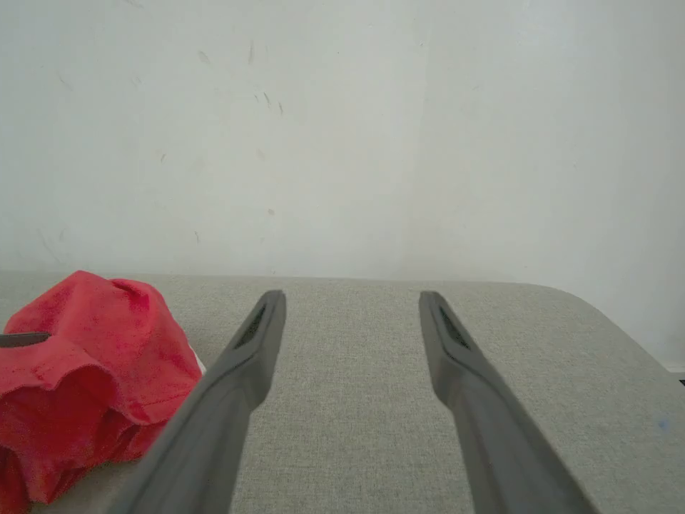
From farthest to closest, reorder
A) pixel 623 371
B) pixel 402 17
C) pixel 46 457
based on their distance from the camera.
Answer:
pixel 402 17
pixel 623 371
pixel 46 457

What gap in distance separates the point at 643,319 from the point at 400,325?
584 millimetres

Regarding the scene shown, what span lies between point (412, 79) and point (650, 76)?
0.334 metres

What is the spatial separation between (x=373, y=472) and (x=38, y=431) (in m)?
0.185

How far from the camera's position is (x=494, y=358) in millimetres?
319

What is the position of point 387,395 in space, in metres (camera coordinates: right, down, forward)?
(0.036, 0.111, 0.272)

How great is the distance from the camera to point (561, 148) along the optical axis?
20.33 inches

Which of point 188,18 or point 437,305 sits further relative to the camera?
point 188,18

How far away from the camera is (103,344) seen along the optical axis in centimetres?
21.7

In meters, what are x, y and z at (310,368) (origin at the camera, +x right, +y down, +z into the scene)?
(-0.028, 0.096, 0.296)

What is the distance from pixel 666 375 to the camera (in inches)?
11.56

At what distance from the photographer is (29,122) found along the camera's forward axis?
53.3cm

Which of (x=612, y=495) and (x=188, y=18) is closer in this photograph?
(x=612, y=495)

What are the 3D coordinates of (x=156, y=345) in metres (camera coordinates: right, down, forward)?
(-0.125, 0.060, 0.236)

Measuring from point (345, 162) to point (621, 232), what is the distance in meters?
0.473

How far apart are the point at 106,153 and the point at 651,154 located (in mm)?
826

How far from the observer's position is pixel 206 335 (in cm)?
33.0

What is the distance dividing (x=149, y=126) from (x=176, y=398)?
1.465ft

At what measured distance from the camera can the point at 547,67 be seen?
1.562 ft

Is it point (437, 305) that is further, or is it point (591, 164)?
point (591, 164)

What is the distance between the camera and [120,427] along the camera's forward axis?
0.666 ft

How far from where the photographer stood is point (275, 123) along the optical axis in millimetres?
521

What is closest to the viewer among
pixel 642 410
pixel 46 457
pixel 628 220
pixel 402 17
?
pixel 46 457
